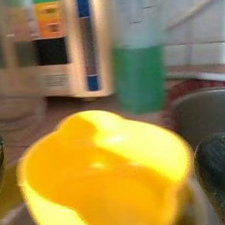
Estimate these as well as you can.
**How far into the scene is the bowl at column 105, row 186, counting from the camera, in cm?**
Maybe 22.7 centimetres.

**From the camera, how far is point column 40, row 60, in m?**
Roughly 0.372 metres.

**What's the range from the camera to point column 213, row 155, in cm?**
9.6 centimetres.

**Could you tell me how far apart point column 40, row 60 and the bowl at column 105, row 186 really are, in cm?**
Estimated: 20.5 centimetres.

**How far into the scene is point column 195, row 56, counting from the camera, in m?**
Roughly 0.529 metres from the viewpoint.

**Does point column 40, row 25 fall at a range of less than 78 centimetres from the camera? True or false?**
true

